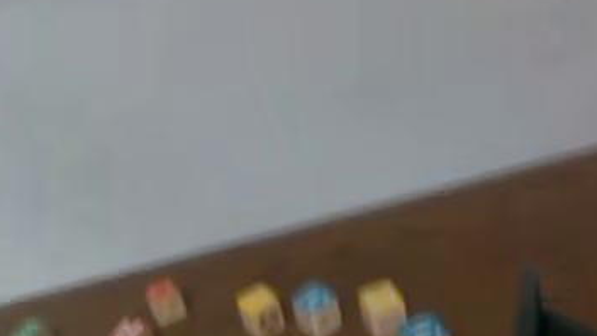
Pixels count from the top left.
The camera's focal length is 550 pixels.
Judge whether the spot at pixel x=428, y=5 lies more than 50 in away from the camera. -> No
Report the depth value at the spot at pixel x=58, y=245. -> Roughly 63.3 cm
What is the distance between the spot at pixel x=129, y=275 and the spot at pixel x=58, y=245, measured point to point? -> Roughly 9.4 cm
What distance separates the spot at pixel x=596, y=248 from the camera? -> Roughly 54.0 cm
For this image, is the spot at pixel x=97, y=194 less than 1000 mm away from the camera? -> Yes
